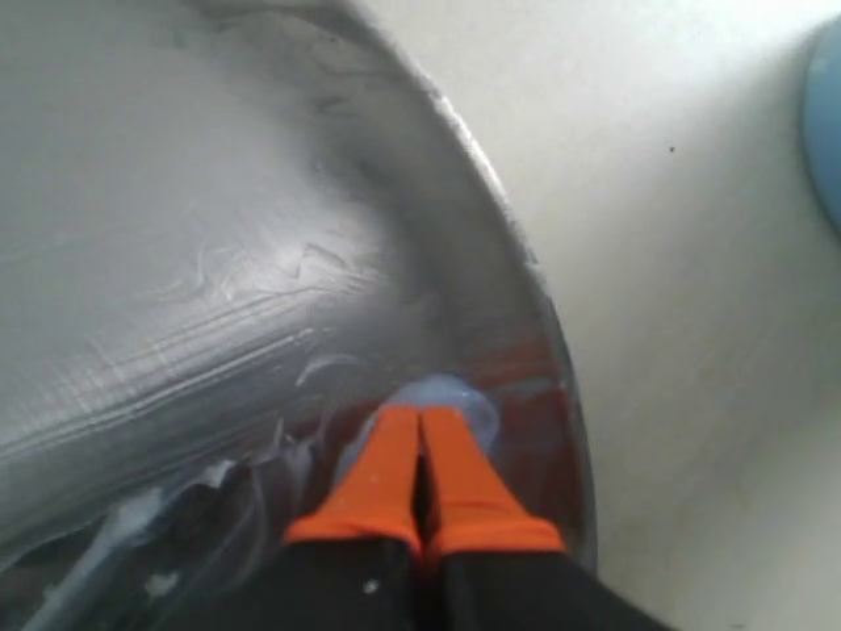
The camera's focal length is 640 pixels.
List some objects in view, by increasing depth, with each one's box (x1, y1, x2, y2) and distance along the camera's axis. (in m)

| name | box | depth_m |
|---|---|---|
| round metal pan | [0, 0, 595, 613] | 0.123 |
| blue object | [334, 375, 501, 485] | 0.130 |
| blue object | [803, 20, 841, 229] | 0.164 |

